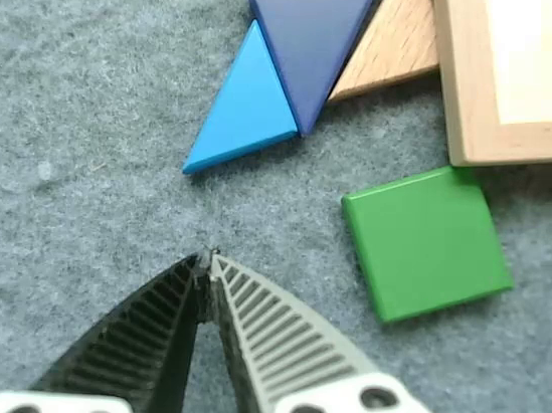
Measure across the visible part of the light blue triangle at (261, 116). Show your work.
Actual span ≈ 2.4 cm
Endpoints: (216, 95), (295, 133)
Apparent span = √((295 - 216)² + (133 - 95)²) = 88 px
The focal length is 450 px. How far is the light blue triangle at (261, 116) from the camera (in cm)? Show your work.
Distance = focal length × actual span / apparent span = 450 × 2.4 / 88 = 12.3 cm
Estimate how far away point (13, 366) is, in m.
0.138
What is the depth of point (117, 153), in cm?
13.8
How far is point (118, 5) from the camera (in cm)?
14.0
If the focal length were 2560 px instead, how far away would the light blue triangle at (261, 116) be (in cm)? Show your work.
Distance = focal length × actual span / apparent span = 2560 × 2.4 / 88 = 69.8 cm
